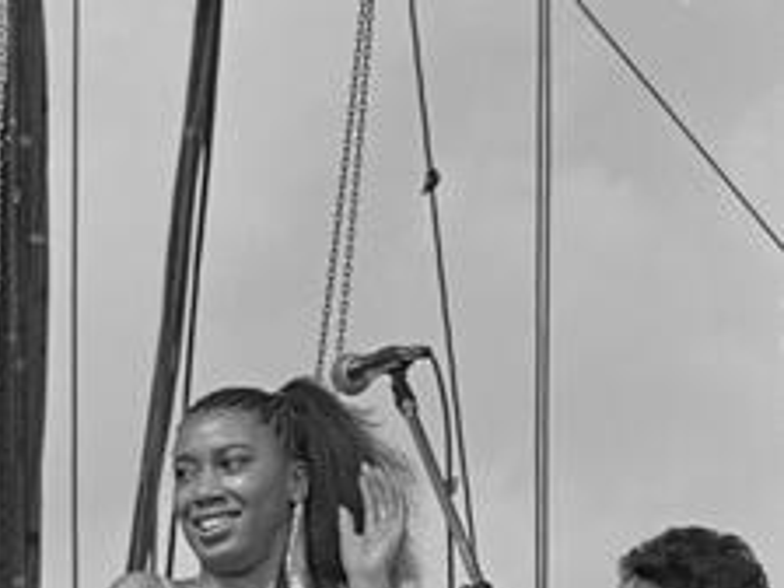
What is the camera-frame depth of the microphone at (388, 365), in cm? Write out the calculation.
Edge pixels: (334, 388), (426, 345)
Real size across the line of sight ≈ 10.2 cm
Size in the image = √((426 - 334)² + (388 - 345)²) = 102 px
Focal length ≈ 6070 px
Depth = focal length × real size / size in the image = 6070 × 10.2 / 102 = 607.0 cm
